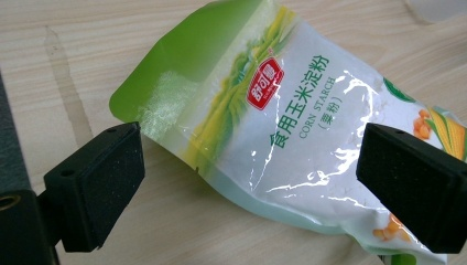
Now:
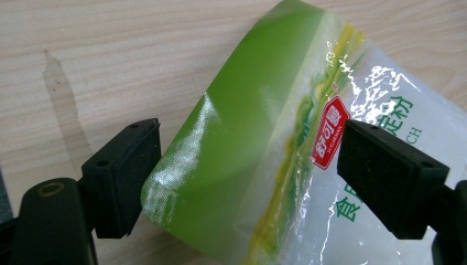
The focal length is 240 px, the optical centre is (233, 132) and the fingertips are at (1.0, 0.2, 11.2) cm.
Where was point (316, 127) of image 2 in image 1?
[251, 76]
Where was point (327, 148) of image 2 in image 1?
[263, 95]
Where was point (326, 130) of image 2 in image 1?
[262, 82]
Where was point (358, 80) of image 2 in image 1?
[290, 46]
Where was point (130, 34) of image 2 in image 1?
[112, 15]
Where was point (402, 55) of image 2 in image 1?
[339, 36]
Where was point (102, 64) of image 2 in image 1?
[90, 36]
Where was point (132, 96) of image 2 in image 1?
[113, 60]
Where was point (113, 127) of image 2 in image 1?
[99, 82]
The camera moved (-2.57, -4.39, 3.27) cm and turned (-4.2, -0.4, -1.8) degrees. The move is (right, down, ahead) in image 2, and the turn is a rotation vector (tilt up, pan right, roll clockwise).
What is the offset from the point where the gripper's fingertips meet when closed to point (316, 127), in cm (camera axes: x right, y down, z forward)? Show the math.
In image 1: (251, 76)
Lens distortion: small
Corrected for the turn = (251, 76) rotated by (4.2, 0.4, 1.8) degrees = (255, 58)
Parallax in y = 58 - 127 = -69 px
Pixels from centre = 58 - 132 = -74 px
Depth = (focal length * move down - pixels from centre * move ahead) / parallax = (240 * (-4.39) - (-74) * 3.27) / (-69) = (-1053.6 - (-241.98)) / (-69) = -811.62 / (-69) = 11.8 cm
Right of the camera = (x - centre x) * depth / focal length = (316 - 233) * 11.8 / 240 = 4.1 cm
Down from the camera = (y - centre y) * depth / focal length = (127 - 132) * 11.8 / 240 = -0.2 cm
Offset = (right, down, depth) - fingertips = (4.1, -0.2, 11.8) - (1.0, 0.2, 11.2) = (3.1, -0.4, 0.6) cm
Between the fingers? maybe
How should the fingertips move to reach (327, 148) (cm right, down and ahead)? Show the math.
In image 1: (263, 95)
Lens distortion: small
Corrected for the turn = (263, 95) rotated by (4.2, 0.4, 1.8) degrees = (267, 78)
Parallax in y = 78 - 148 = -70 px
Pixels from centre = 78 - 132 = -54 px
Depth = (focal length * move down - pixels from centre * move ahead) / parallax = (240 * (-4.39) - (-54) * 3.27) / (-70) = (-1053.6 - (-176.58)) / (-70) = -877.02 / (-70) = 12.5 cm
Right of the camera = (x - centre x) * depth / focal length = (327 - 233) * 12.5 / 240 = 4.9 cm
Down from the camera = (y - centre y) * depth / focal length = (148 - 132) * 12.5 / 240 = 0.8 cm
Offset = (right, down, depth) - fingertips = (4.9, 0.8, 12.5) - (1.0, 0.2, 11.2) = (3.9, 0.6, 1.3) cm
Between the fingers? maybe
